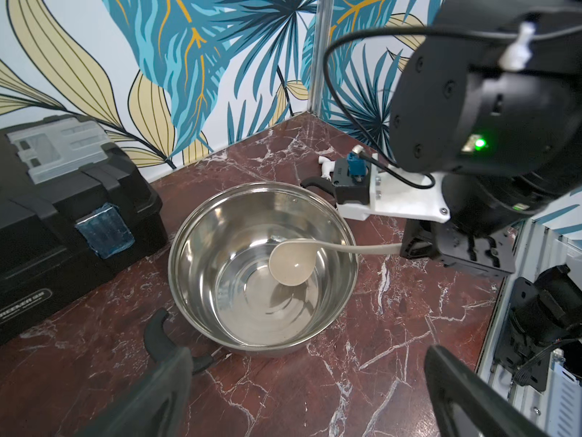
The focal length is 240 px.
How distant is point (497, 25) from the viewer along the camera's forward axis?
79 mm

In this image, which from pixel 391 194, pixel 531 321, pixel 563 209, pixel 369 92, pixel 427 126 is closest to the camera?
pixel 427 126

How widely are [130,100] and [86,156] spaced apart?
0.219m

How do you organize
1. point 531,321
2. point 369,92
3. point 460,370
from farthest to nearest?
point 369,92
point 531,321
point 460,370

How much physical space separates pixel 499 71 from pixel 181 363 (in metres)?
0.153

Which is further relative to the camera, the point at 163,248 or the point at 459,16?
the point at 163,248

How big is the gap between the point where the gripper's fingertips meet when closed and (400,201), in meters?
0.140

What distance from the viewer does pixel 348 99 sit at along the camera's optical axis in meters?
0.807

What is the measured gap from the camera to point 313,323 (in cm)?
38.0

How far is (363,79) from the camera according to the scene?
0.737 metres

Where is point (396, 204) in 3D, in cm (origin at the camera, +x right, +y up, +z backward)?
(8.5, 1.0, -19.1)

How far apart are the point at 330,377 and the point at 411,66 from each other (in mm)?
376

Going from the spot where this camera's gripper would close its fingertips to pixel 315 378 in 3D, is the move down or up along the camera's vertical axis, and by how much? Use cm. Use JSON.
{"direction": "down", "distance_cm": 16.8}

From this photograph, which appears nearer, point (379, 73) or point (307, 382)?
point (307, 382)

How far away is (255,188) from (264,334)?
0.225m

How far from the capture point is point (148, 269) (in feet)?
1.481

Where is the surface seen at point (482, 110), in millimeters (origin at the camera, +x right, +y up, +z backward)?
(73, 39, -88)

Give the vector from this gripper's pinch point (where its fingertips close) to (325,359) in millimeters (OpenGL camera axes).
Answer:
(47, -151, -276)

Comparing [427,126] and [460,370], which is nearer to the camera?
[460,370]

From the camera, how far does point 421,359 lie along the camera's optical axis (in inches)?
14.78

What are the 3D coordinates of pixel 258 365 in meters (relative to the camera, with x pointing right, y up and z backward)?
(-0.047, -0.201, -0.363)

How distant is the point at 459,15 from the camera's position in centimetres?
9.1

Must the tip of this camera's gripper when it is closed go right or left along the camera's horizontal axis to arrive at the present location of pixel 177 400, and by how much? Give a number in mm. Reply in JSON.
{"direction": "left", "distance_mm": 46}

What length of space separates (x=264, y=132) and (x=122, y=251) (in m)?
0.499

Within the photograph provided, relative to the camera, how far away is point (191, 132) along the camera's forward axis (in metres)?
0.636

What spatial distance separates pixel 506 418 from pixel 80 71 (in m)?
0.627

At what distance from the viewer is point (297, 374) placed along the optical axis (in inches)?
14.08
